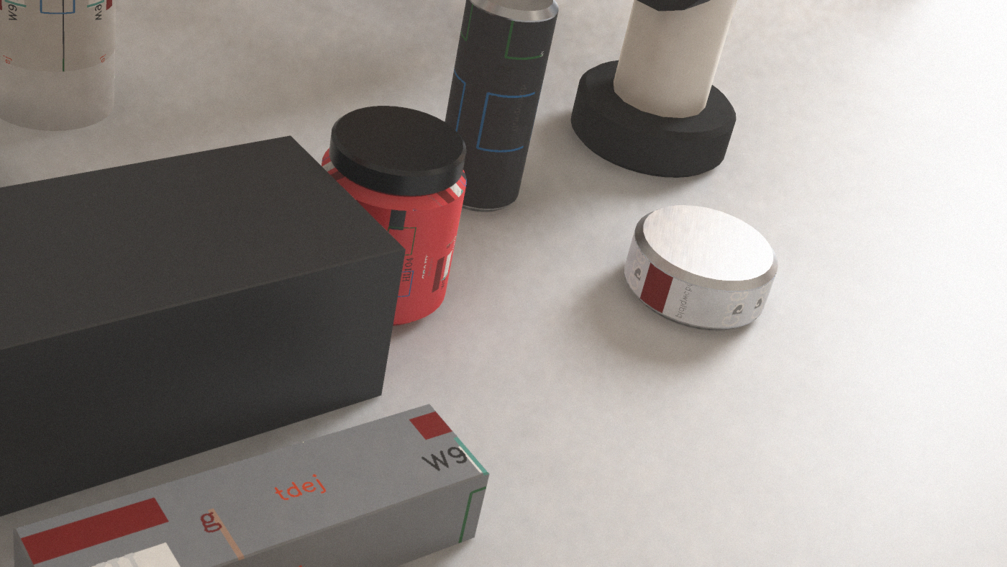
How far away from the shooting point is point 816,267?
0.836 m

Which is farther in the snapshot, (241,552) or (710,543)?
(710,543)

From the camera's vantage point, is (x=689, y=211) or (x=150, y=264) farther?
(x=689, y=211)

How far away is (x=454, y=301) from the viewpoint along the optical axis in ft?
2.418

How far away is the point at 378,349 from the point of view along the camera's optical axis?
63.8cm

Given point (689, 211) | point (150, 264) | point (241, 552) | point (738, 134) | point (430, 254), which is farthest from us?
point (738, 134)

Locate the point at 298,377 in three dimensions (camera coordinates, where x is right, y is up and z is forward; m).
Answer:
(-0.095, -0.043, 0.616)

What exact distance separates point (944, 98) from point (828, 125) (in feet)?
0.477

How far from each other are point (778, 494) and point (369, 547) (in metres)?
0.217

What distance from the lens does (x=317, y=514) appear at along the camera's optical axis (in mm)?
532

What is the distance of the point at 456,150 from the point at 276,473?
0.207m

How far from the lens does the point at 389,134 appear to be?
2.222 ft

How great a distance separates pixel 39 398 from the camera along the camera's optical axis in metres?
0.531

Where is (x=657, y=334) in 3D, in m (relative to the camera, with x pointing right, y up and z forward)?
(0.086, -0.028, 0.746)

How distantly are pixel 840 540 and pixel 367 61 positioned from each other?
499 millimetres

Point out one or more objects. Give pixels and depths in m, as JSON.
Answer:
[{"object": "jar", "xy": [405, 191], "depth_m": 0.656}]

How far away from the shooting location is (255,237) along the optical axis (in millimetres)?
595

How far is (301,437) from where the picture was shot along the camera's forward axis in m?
0.626
